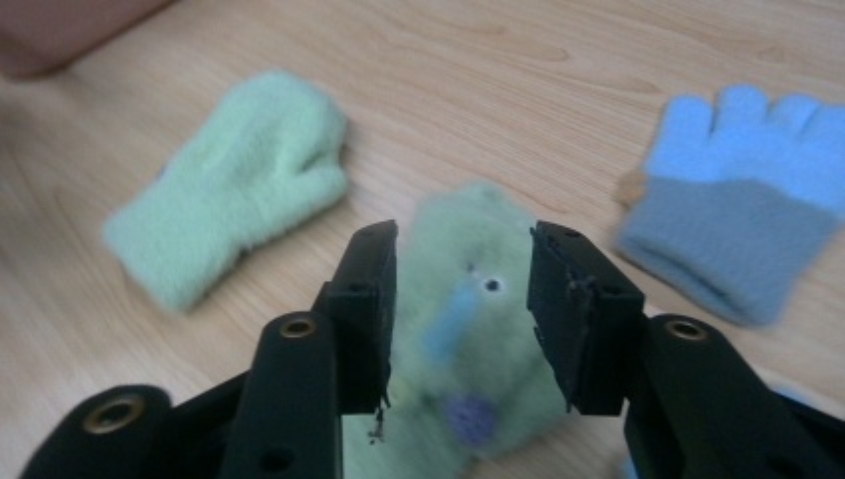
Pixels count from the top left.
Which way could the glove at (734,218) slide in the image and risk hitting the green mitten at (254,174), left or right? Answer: Left.
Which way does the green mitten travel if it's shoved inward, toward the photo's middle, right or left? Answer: Right.
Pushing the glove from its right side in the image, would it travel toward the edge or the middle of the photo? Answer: The middle.
